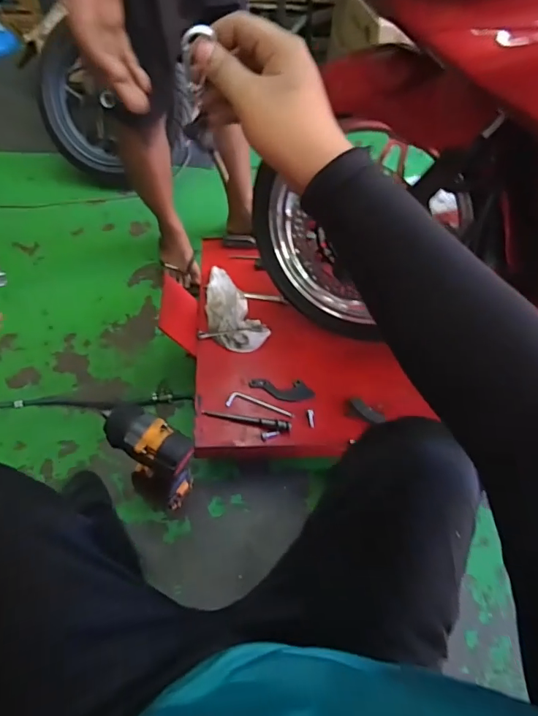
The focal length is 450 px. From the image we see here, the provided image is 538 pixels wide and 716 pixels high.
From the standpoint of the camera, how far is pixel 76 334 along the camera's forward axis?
1151 millimetres

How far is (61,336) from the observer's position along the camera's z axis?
1.137 metres

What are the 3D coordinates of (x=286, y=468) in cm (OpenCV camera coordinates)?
(3.9, 24.6, 100.5)

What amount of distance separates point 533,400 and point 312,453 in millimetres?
621

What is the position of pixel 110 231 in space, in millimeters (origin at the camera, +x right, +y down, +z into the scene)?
(-508, -402, 1404)

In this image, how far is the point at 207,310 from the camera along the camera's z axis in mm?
1044

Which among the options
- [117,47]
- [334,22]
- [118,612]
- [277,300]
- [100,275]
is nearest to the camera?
[117,47]

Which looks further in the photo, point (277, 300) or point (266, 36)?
point (277, 300)

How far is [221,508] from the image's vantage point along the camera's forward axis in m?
0.934

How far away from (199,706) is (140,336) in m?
0.953

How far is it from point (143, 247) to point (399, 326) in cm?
117.7

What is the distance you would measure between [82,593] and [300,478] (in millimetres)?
602

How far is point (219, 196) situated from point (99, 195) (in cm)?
41.5

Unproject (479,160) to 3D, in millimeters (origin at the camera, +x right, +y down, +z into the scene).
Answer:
(299, -281, 643)

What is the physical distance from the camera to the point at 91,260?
4.327ft

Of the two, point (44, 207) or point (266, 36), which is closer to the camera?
point (266, 36)

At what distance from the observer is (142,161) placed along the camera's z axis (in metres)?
1.052

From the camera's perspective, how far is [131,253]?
133.8 cm

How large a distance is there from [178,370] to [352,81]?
2.393ft

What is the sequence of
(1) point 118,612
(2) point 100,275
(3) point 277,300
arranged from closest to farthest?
(1) point 118,612, (3) point 277,300, (2) point 100,275

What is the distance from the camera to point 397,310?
0.333m

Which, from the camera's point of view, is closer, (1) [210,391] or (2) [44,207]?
(1) [210,391]

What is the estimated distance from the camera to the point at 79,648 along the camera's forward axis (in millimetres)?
440
